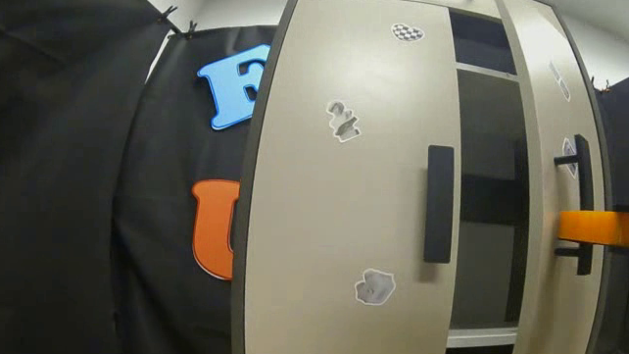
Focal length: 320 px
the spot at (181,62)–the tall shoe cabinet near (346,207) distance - 924 mm.
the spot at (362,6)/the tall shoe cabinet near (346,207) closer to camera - The tall shoe cabinet near (346,207).
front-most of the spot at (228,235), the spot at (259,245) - The spot at (259,245).
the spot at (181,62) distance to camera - 940 mm.
